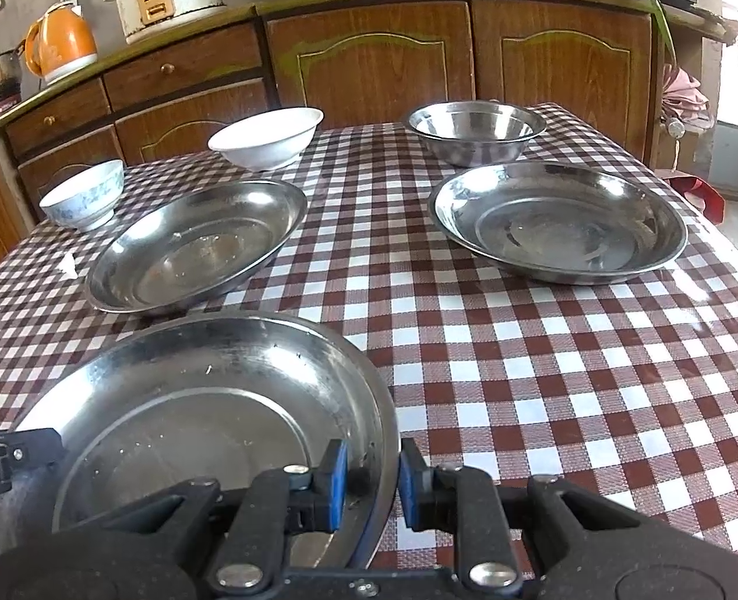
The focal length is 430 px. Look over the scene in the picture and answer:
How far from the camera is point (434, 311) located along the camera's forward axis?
27.1 centimetres

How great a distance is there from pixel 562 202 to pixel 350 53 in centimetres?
54.7

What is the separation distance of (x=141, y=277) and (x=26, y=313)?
0.521ft

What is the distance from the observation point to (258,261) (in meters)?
0.30

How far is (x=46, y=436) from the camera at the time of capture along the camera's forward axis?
0.15m

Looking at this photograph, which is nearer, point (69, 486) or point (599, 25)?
point (69, 486)

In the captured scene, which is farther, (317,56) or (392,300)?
(317,56)

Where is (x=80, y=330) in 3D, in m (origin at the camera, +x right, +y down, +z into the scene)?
(-0.254, 0.021, 0.321)

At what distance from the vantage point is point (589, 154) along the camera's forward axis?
0.46 meters

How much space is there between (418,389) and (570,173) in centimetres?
28.4

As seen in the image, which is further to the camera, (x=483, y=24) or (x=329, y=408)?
(x=483, y=24)

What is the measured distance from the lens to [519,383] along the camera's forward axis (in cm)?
21.8

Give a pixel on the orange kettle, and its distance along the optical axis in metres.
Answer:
[59, 44], 0.765 metres

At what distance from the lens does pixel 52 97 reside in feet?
2.46

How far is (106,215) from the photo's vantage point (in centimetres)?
50.2

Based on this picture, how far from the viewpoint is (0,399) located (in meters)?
0.26

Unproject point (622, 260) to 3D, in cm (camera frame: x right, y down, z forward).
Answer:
(19.3, -3.4, 29.0)

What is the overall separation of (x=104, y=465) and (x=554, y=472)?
0.21 meters
